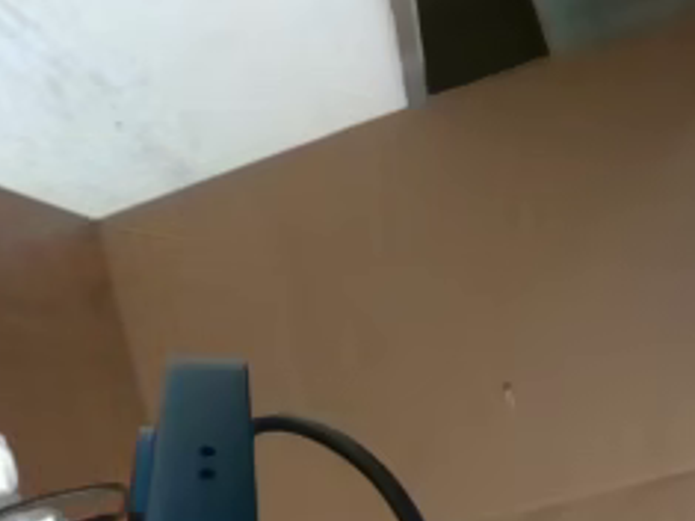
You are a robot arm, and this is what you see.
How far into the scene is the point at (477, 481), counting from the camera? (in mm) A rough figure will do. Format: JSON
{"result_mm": 934}
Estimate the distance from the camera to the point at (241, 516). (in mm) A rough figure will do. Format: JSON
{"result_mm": 87}
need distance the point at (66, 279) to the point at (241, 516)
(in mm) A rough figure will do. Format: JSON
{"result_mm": 852}
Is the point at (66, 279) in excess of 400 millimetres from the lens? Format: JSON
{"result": true}
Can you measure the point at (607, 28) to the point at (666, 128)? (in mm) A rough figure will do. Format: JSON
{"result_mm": 122}
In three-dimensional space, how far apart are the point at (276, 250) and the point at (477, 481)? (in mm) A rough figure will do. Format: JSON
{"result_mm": 298}
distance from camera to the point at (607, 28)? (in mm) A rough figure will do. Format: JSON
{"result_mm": 990}
